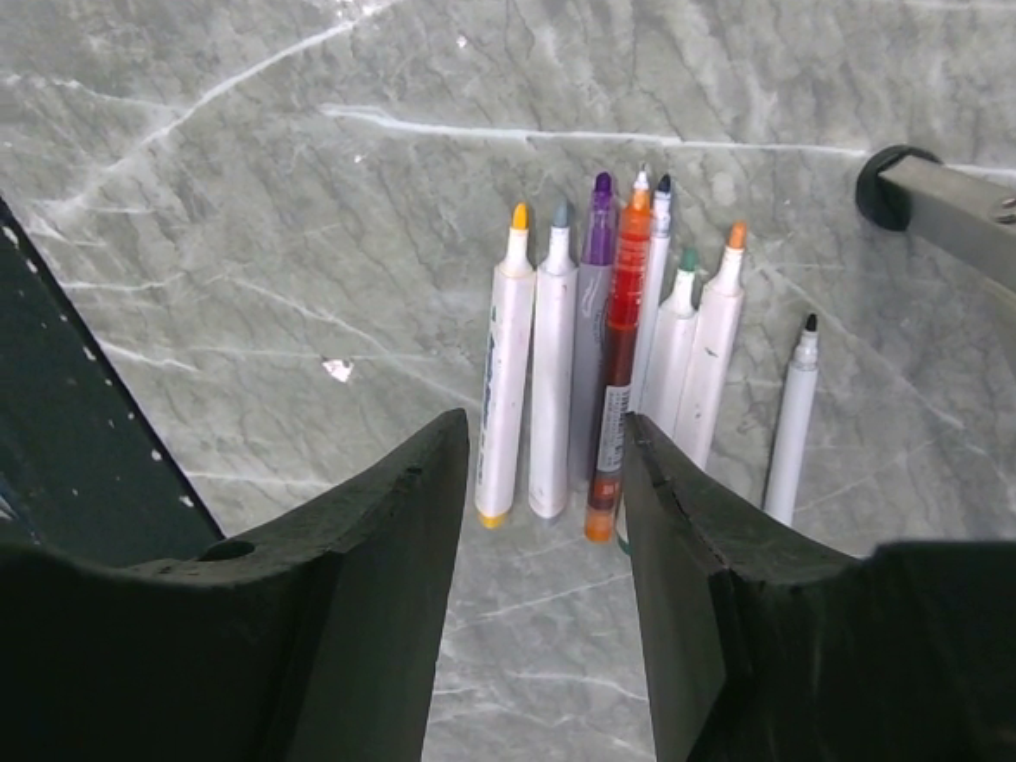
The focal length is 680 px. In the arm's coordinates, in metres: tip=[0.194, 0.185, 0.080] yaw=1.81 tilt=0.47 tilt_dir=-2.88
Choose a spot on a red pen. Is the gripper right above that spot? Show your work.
Red pen: pixel (631, 256)
Going straight down, the gripper lands at: (552, 325)
Offset right in the image ~ 0.023 m
Offset up in the image ~ 0.023 m
Image right, in the arm's axes = (cos(yaw), sin(yaw)) = (cos(1.81), sin(1.81)) = (-0.237, 0.972)
Image up, in the arm's axes = (-sin(yaw), cos(yaw)) = (-0.972, -0.237)
Move = offset right * image right + offset up * image up = 0.023 * (-0.237, 0.972) + 0.023 * (-0.972, -0.237) = (-0.028, 0.017) m
Target = tip + move = (0.194, 0.185) + (-0.028, 0.017) = (0.166, 0.202) m
Length of the move = sqrt((-0.028)**2 + 0.017**2) = 0.033 m
Lined up (within 0.02 m)? 0.033 >= 0.02, so no
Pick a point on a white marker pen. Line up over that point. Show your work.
White marker pen: pixel (512, 285)
Going straight down, the gripper lands at: (552, 325)
Offset right in the image ~ -0.011 m
Offset up in the image ~ 0.013 m
Image right, in the arm's axes = (cos(yaw), sin(yaw)) = (cos(1.81), sin(1.81)) = (-0.237, 0.972)
Image up, in the arm's axes = (-sin(yaw), cos(yaw)) = (-0.972, -0.237)
Move = offset right * image right + offset up * image up = -0.011 * (-0.237, 0.972) + 0.013 * (-0.972, -0.237) = (-0.010, -0.014) m
Target = tip + move = (0.194, 0.185) + (-0.010, -0.014) = (0.184, 0.171) m
Length of the move = sqrt((-0.010)**2 + (-0.014)**2) = 0.017 m
Lined up before moving (within 0.02 m)? 0.017 < 0.02, so yes
